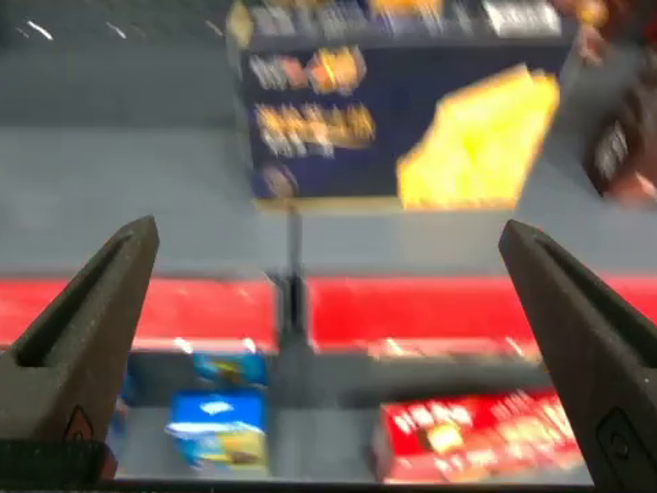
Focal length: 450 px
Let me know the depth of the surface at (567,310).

Roughly 9.6cm

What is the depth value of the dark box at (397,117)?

Roughly 23.7cm

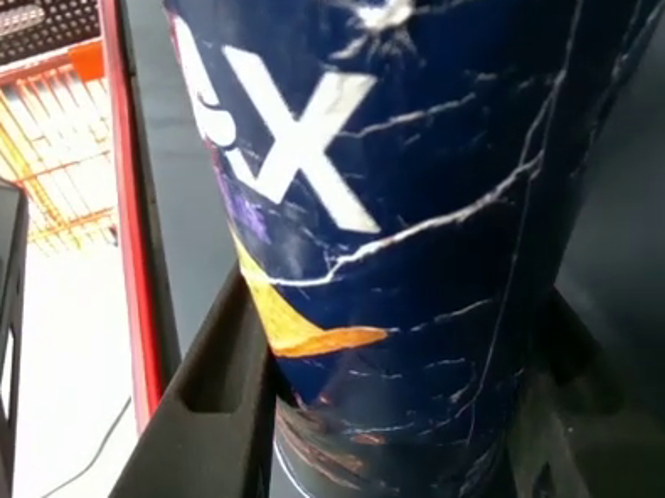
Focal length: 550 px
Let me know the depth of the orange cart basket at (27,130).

Roughly 66.0cm

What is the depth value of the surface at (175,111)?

Roughly 28.3cm

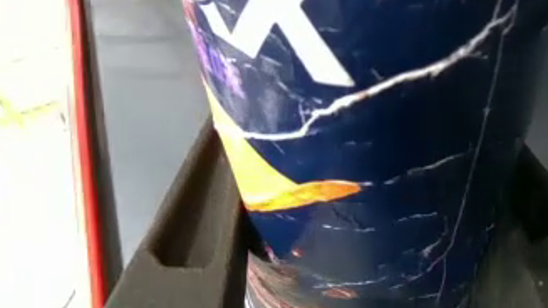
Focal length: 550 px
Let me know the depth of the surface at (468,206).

Roughly 8.0cm

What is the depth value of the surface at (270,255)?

Roughly 9.4cm

